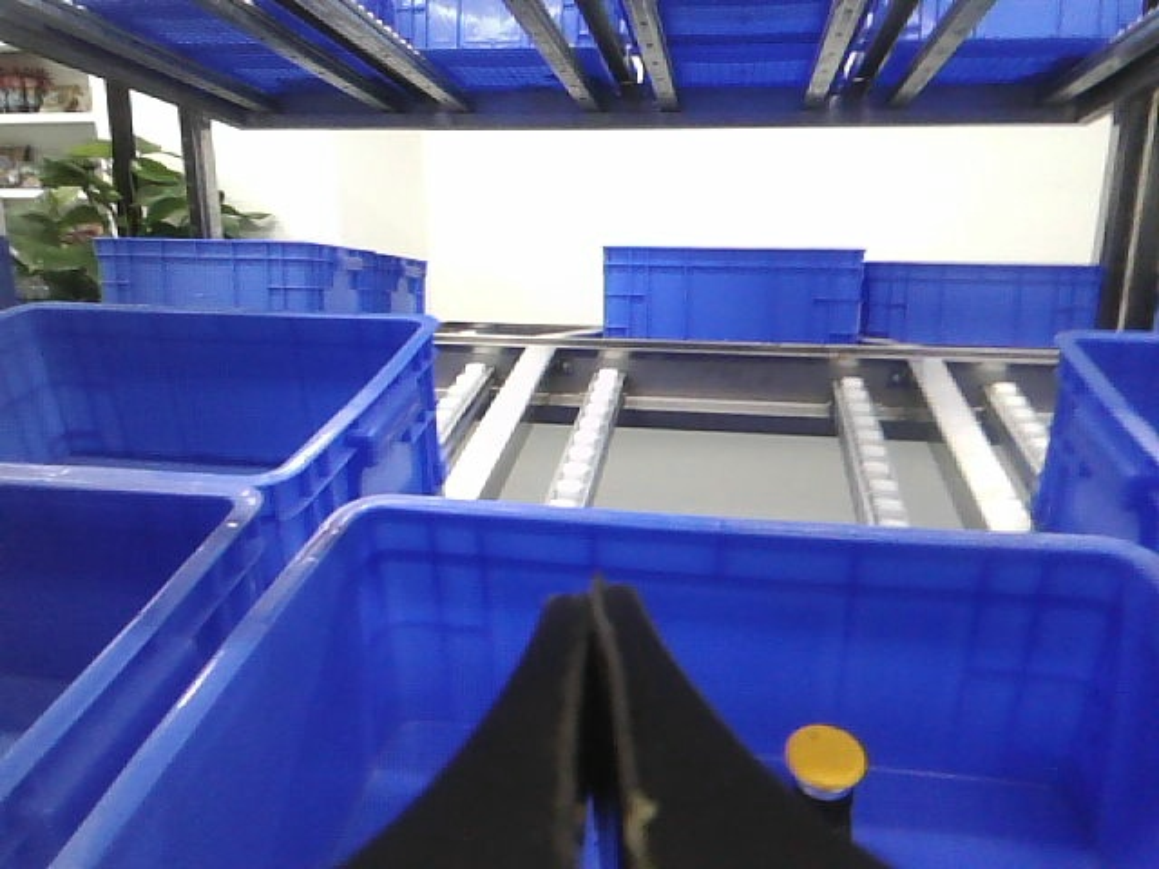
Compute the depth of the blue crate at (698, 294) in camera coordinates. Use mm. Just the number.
1421

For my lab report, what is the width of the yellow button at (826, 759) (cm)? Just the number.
3.8

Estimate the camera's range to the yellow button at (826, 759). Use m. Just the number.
0.427

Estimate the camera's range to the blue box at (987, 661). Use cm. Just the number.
47.0

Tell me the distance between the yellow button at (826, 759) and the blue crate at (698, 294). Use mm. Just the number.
1059

